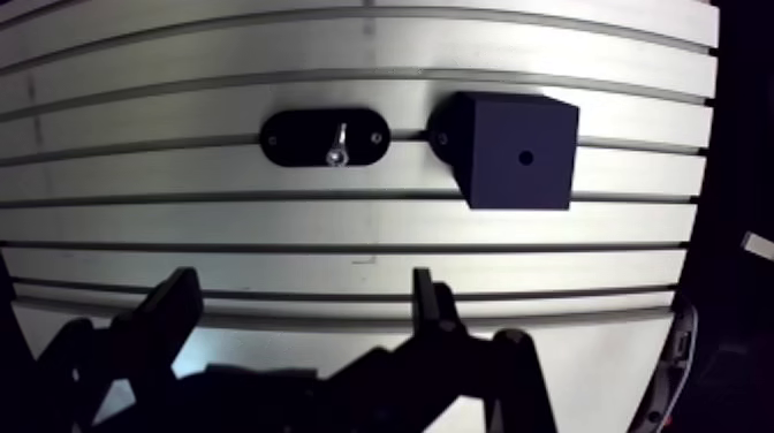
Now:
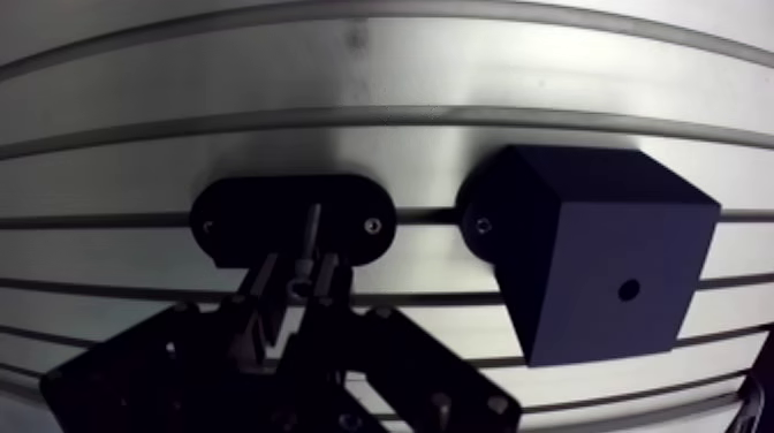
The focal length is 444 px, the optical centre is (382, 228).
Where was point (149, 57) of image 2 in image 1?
[240, 34]
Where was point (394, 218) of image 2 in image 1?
[389, 135]
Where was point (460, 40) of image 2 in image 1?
[427, 30]
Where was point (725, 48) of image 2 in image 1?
[608, 30]
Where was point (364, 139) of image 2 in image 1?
[369, 88]
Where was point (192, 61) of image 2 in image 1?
[269, 38]
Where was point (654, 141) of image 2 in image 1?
[556, 89]
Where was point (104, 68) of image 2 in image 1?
[207, 39]
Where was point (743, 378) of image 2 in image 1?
[672, 294]
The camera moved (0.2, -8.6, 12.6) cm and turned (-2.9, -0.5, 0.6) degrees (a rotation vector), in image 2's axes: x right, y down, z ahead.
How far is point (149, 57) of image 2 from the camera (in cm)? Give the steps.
Same point in image 1: (240, 34)
Lens distortion: too large to triangulate
Estimated depth ≈ 18.2 cm
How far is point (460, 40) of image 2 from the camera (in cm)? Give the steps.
Same point in image 1: (427, 30)
Lens distortion: too large to triangulate
Estimated depth ≈ 18.0 cm
